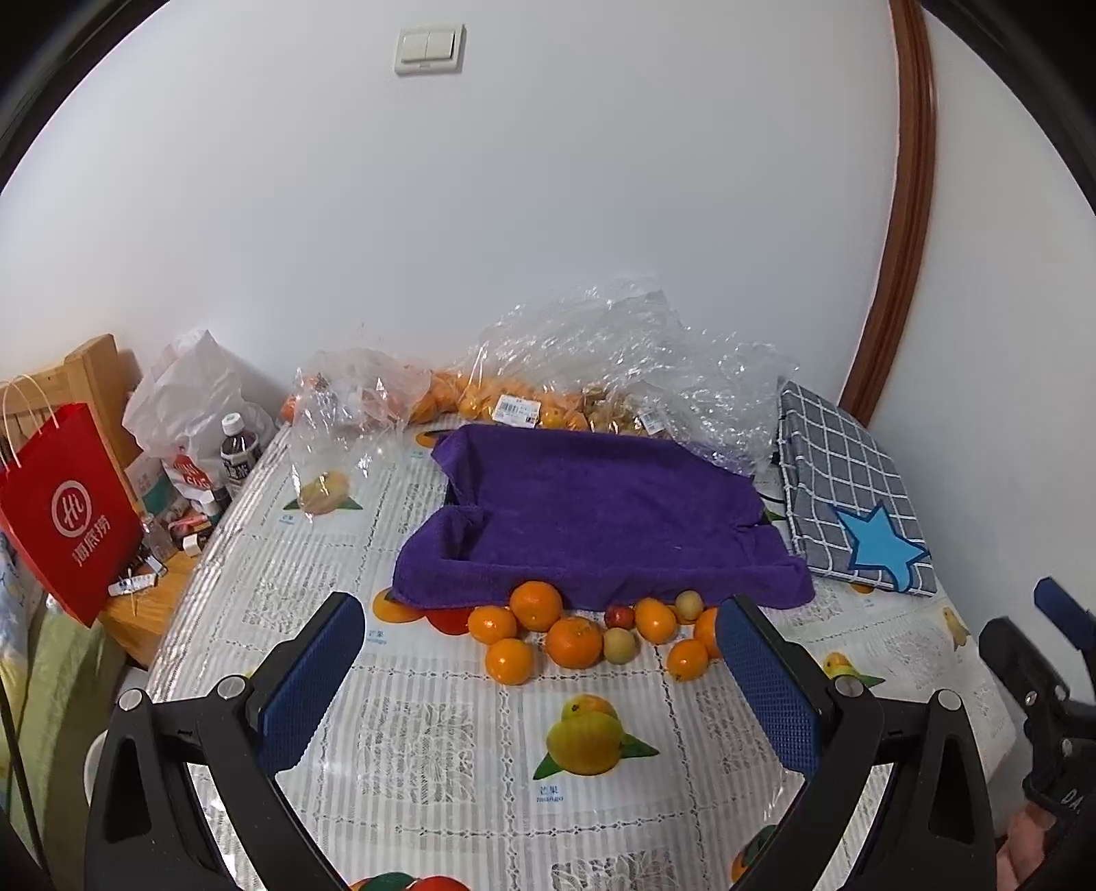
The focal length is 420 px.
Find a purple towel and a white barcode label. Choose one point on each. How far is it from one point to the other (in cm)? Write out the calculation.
Purple towel: pixel (603, 518), depth: about 42.3 cm
White barcode label: pixel (515, 412), depth: about 53.5 cm
Gap in the image plane: about 15.6 cm
Depth gap = 53.5 - 42.3 = 11.2 cm
Straight-line distance = sqrt(gap in the image plane^2 + depth gap^2) = sqrt(15.6^2 + 11.2^2) = 19.2 cm
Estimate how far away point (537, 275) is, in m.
0.545
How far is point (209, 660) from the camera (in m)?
0.236
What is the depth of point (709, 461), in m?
0.477
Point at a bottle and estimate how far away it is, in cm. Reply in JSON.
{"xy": [241, 449], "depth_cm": 45.1}
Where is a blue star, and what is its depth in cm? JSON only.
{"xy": [877, 545], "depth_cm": 39.5}
